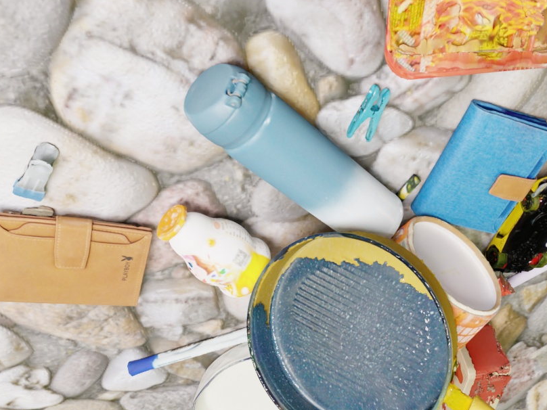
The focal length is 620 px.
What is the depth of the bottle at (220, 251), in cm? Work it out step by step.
Edges: (161, 218), (259, 275)
Actual span across the view ≈ 10.6 cm
Span in pixels = √((259 − 161)² + (275 − 218)²) = 113 px
Distance from the camera = focal length × actual span ÷ span in pixels = 620 × 10.6 ÷ 113 = 58.2 cm
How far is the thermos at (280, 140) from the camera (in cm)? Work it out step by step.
Edges: (194, 80), (396, 231)
Actual span across the view ≈ 21.8 cm
Span in pixels = √((396 − 194)² + (231 − 80)²) = 252 px
Distance from the camera = focal length × actual span ÷ span in pixels = 620 × 21.8 ÷ 252 = 53.6 cm
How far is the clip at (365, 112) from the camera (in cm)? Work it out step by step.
Edges: (374, 84), (351, 137)
Actual span across the view ≈ 5.1 cm
Span in pixels = √((374 − 351)² + (137 − 84)²) = 58 px
Distance from the camera = focal length × actual span ÷ span in pixels = 620 × 5.1 ÷ 58 = 54.5 cm
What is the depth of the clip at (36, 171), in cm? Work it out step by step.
Edges: (46, 141), (27, 198)
Actual span across the view ≈ 4.9 cm
Span in pixels = √((46 − 27)² + (198 − 141)²) = 60 px
Distance from the camera = focal length × actual span ÷ span in pixels = 620 × 4.9 ÷ 60 = 50.6 cm
